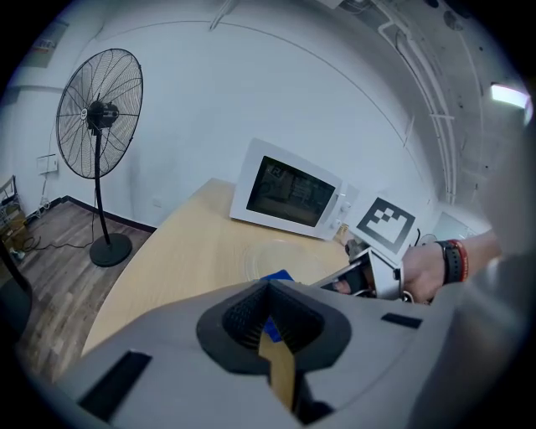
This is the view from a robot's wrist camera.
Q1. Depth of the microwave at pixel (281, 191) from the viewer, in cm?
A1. 38.4 centimetres

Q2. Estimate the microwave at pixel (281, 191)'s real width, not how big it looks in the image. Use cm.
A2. 23.9 centimetres

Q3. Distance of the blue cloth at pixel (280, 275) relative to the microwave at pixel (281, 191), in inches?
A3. 10.3 inches

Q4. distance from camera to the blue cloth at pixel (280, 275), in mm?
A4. 181 millimetres

